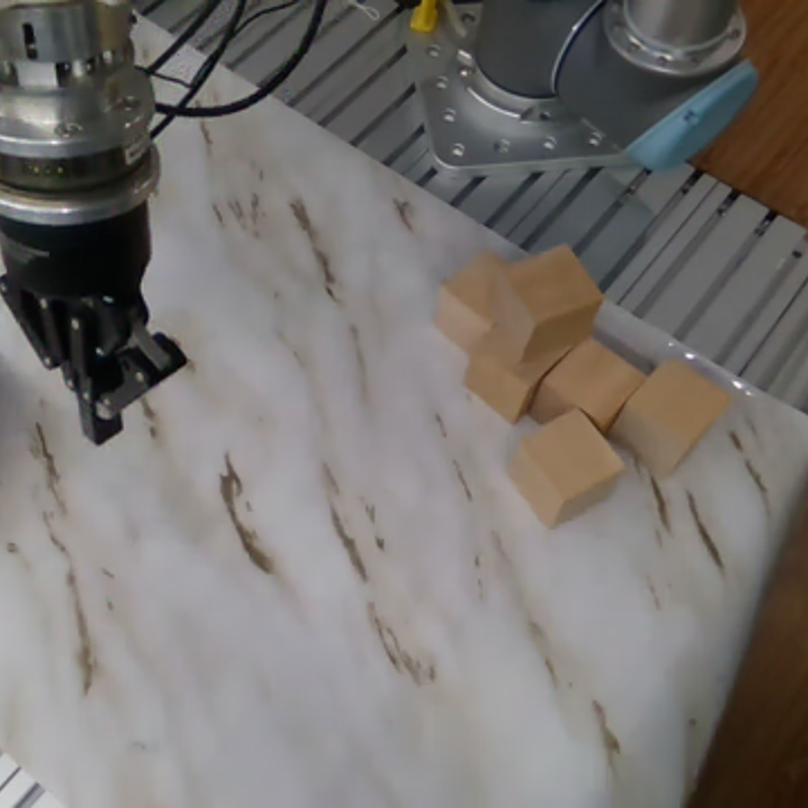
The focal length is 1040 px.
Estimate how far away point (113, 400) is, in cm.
56.0
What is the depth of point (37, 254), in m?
0.490
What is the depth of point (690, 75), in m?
0.828
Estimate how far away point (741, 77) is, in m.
0.847
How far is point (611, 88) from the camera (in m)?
0.876
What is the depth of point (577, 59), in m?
0.900
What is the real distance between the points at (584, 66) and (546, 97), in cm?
9.5
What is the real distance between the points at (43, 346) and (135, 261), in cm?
10.2
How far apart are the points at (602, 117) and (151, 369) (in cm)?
55.8
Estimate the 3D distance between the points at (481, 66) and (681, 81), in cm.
22.9
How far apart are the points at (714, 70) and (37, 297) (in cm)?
58.4
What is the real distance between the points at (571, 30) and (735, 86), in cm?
14.7
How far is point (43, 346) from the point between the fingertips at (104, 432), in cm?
6.5
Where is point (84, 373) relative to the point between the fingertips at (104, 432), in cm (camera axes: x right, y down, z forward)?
0.2, -3.3, -6.0
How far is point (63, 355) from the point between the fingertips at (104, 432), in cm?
6.8
